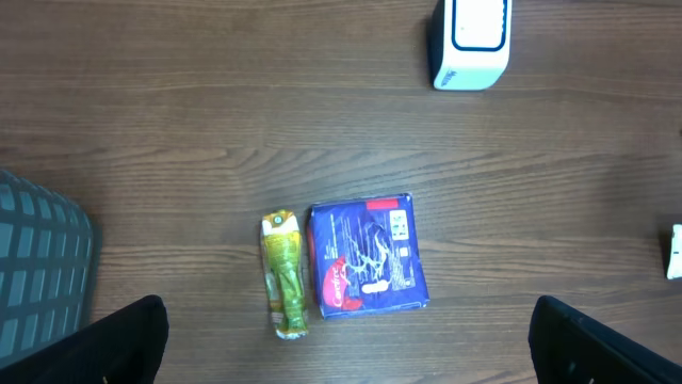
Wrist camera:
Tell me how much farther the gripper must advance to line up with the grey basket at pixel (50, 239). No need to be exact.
190 mm.

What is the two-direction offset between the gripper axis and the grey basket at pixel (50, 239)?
Left by 267 mm, down by 103 mm.

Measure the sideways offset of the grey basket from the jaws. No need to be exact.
Left by 267 mm.

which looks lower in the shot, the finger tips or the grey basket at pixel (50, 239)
The finger tips.

